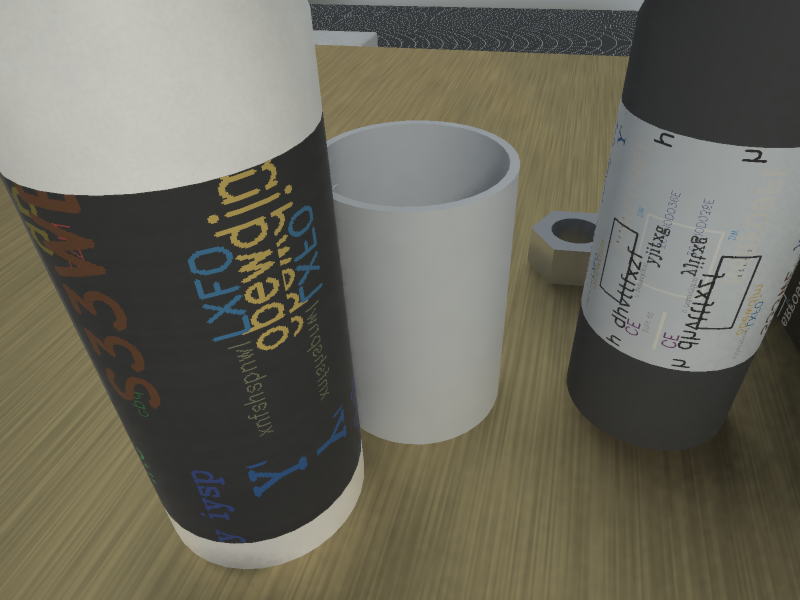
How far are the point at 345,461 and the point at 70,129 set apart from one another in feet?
0.396

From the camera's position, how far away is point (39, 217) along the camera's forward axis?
4.31 inches

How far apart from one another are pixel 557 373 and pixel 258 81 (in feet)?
0.592

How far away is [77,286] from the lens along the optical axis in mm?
118

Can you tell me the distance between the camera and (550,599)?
0.558ft

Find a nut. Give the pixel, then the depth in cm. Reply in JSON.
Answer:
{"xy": [559, 253], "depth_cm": 28.1}

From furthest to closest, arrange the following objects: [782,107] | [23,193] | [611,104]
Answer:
[611,104] > [782,107] > [23,193]

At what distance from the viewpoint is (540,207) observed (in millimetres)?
354

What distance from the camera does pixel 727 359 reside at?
0.602ft

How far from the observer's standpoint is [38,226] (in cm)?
11.2

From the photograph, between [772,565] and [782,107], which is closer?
[782,107]

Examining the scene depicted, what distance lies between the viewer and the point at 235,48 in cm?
9.7

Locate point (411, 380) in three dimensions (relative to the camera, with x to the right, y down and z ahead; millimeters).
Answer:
(4, 27, 196)

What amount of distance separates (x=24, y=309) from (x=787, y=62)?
1.060 ft

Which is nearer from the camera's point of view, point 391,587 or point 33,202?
point 33,202

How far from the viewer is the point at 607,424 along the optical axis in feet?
0.704

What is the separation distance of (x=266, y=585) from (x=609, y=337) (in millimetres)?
135

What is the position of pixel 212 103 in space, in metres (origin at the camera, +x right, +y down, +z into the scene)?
(-0.032, -0.033, 0.098)
